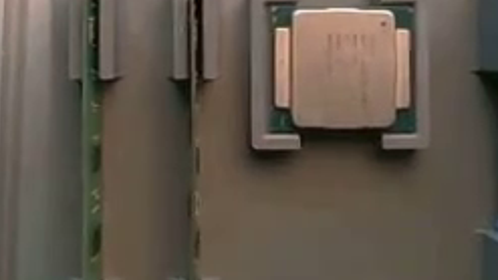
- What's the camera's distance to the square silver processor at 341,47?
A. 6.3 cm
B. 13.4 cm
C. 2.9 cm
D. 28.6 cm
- D. 28.6 cm
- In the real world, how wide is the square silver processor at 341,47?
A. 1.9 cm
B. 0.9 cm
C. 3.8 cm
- C. 3.8 cm
